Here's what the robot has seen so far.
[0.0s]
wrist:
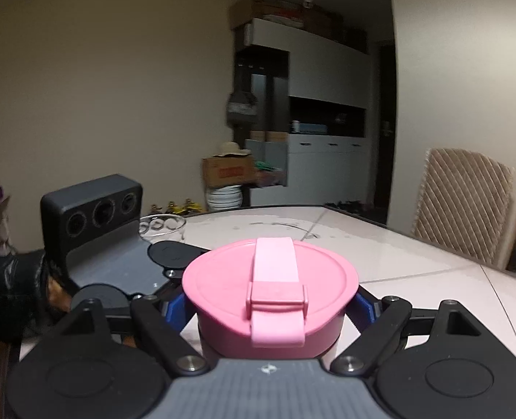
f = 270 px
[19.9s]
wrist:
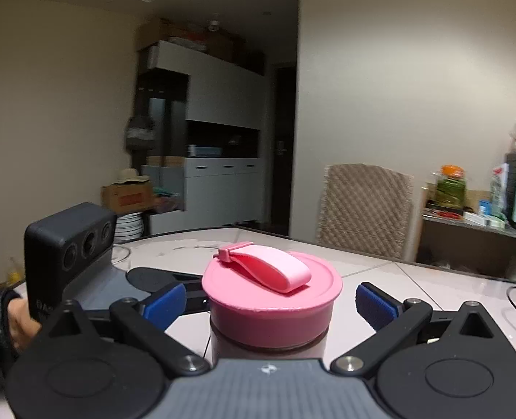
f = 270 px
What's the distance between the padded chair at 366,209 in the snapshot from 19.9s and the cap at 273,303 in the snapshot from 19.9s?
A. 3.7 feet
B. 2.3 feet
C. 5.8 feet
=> A. 3.7 feet
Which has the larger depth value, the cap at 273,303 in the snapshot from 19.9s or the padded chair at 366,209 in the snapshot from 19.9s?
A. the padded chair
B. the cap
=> A. the padded chair
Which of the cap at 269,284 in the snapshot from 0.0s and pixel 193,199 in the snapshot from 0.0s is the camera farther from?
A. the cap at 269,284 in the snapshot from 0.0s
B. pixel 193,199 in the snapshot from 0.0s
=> B. pixel 193,199 in the snapshot from 0.0s
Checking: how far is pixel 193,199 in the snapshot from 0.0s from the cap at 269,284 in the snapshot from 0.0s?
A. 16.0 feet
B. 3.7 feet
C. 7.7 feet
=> C. 7.7 feet
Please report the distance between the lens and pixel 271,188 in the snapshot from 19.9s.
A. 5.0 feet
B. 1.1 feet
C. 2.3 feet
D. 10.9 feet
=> D. 10.9 feet
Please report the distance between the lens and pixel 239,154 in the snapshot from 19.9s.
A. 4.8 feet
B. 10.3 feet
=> B. 10.3 feet
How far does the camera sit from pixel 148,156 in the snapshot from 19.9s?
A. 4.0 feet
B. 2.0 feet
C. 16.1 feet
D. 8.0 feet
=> D. 8.0 feet
